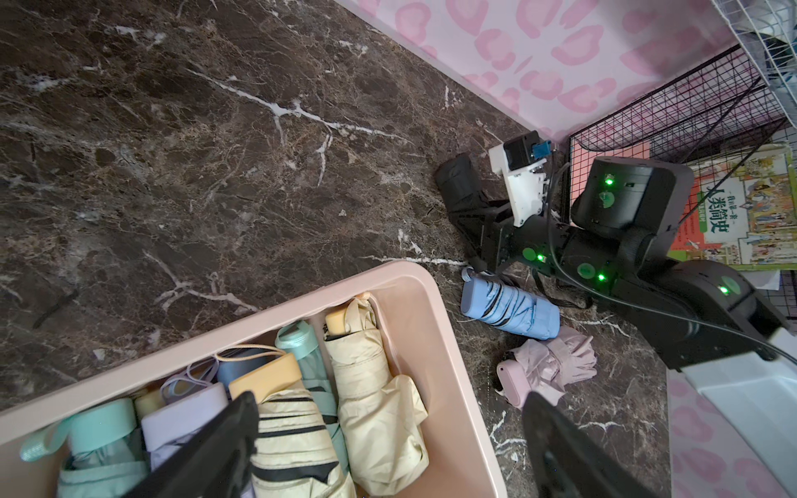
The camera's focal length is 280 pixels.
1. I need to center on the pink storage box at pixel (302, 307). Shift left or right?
left
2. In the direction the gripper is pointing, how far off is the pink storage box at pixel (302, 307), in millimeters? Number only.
85
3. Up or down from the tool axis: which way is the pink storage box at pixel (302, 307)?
down
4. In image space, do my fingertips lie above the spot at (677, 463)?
yes
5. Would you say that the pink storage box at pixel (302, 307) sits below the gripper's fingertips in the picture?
no
